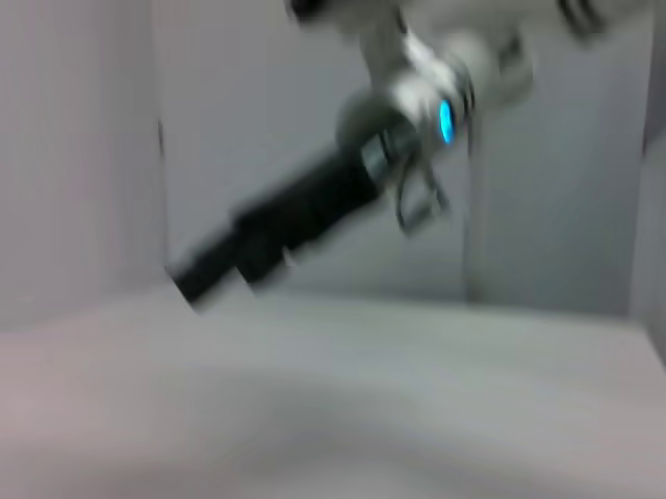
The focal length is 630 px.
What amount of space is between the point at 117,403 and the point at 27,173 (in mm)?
296

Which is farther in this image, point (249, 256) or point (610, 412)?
point (610, 412)

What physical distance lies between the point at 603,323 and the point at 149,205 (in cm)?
55.4

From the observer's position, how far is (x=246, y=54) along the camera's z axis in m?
0.781

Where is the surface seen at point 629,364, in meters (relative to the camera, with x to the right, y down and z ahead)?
(0.258, 0.095, 0.545)

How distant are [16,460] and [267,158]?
19.82 inches

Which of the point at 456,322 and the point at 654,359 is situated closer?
the point at 654,359

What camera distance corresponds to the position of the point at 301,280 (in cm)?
81.8

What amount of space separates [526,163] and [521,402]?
0.399 m

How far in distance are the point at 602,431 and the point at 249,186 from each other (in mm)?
526

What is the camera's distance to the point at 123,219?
769mm

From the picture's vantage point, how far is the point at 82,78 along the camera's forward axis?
690 mm

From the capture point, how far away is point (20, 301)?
0.629 metres

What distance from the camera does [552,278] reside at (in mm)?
812

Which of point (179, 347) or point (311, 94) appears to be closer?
point (179, 347)

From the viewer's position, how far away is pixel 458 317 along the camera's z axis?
2.288ft

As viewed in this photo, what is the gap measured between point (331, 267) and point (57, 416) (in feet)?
1.408

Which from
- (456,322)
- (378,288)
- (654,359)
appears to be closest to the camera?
(654,359)

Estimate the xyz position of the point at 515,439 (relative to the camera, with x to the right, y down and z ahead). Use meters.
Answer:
(0.119, 0.117, 0.402)

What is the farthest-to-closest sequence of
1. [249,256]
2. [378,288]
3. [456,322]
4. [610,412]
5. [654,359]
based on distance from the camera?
[378,288] > [456,322] > [654,359] > [610,412] > [249,256]

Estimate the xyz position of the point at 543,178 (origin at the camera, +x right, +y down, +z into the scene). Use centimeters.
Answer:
(26.8, -9.3, 78.6)

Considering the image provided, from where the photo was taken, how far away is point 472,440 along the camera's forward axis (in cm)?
39.9

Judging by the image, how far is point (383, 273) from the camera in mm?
788
